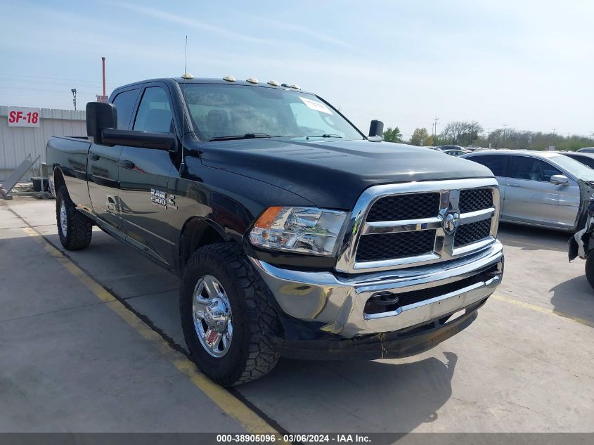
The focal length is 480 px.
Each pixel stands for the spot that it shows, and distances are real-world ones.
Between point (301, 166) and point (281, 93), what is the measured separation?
193 centimetres

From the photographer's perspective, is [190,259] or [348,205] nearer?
[348,205]

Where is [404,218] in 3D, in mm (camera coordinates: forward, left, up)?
(2654, -591, 19)

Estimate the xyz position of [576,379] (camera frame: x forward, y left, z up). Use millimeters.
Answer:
(3387, -1955, -1103)

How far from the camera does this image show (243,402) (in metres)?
2.92

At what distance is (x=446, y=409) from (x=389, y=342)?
0.68 metres

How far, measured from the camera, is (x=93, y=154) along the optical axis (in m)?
5.05

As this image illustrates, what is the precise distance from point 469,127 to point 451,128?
3497 mm

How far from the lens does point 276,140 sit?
3611 millimetres

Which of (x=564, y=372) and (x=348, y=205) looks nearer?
(x=348, y=205)

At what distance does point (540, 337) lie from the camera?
4098mm

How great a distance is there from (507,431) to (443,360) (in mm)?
844

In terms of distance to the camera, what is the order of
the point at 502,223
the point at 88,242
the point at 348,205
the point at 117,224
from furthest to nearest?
the point at 502,223
the point at 88,242
the point at 117,224
the point at 348,205

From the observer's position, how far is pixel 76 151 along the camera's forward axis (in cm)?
561

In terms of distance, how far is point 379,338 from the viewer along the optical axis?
2.66m

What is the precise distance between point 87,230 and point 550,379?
5.43m

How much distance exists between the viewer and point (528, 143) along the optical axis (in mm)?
55250

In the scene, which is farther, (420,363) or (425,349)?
(420,363)

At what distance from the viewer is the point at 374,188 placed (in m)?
2.51

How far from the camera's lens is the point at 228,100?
399 centimetres

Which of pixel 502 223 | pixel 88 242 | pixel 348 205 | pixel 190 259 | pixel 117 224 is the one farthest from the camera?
pixel 502 223

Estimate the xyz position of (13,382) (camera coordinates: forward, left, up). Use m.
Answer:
(3.06, 1.80, -1.01)

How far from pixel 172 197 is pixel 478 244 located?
2.15 metres
